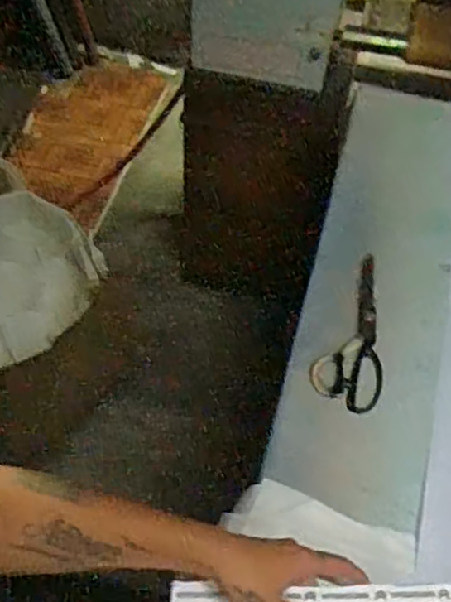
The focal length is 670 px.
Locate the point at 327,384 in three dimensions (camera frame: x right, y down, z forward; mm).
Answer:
(118, 97, 775)

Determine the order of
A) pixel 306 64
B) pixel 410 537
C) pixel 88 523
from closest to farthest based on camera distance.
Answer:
1. pixel 88 523
2. pixel 410 537
3. pixel 306 64

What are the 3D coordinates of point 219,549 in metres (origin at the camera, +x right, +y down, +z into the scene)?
(-0.005, 0.201, 0.530)

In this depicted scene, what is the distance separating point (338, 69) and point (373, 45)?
0.250 ft

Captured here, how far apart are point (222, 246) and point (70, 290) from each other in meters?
0.357

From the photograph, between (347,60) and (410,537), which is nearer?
(410,537)

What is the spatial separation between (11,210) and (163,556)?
1.026 meters

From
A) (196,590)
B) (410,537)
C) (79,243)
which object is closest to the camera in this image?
(196,590)

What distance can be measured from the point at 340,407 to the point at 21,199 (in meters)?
0.869

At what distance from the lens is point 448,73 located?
1.350m

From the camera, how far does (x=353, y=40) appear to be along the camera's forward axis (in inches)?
48.98

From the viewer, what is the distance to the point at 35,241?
54.49 inches

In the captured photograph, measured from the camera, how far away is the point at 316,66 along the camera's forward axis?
123.5 cm

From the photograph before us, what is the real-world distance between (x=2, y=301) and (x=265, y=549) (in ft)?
3.227

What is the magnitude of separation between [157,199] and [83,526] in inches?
59.96

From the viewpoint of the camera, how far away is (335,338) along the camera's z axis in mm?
797

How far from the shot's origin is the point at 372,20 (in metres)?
1.429

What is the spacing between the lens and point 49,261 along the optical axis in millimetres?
1389

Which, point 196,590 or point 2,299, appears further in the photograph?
point 2,299

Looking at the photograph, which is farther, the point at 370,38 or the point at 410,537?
the point at 370,38

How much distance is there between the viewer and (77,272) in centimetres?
137.9

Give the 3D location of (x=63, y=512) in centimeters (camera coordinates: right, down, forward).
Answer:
(-11.9, 15.5, 47.6)

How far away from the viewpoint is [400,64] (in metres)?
1.322
